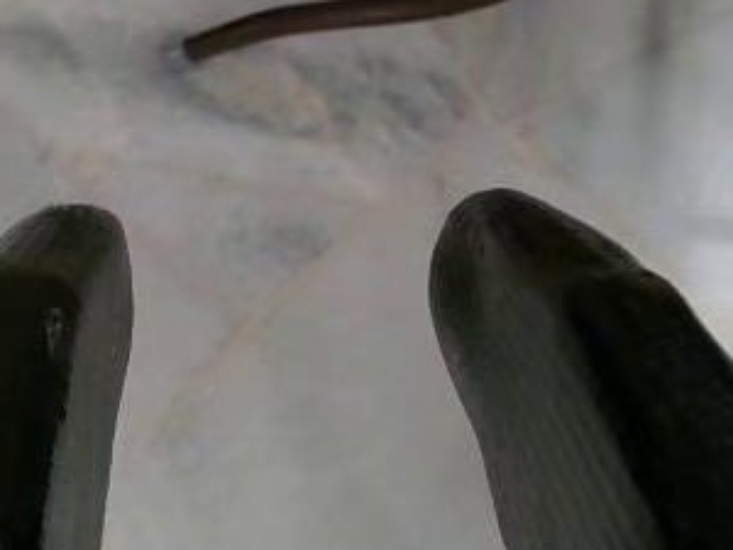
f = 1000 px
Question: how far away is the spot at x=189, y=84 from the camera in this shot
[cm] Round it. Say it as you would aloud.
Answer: Seventy-six centimetres

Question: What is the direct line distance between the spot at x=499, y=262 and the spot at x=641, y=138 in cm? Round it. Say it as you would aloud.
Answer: Seventy-four centimetres

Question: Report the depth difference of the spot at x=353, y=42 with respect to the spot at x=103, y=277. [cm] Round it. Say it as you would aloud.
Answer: Seventy centimetres

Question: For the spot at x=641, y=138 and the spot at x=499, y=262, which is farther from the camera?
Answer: The spot at x=641, y=138

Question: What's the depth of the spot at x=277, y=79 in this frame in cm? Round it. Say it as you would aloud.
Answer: Seventy-seven centimetres

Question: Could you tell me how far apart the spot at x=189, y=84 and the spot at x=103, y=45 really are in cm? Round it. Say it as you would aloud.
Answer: Eight centimetres

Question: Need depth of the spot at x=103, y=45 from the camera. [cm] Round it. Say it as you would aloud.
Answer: Seventy-seven centimetres

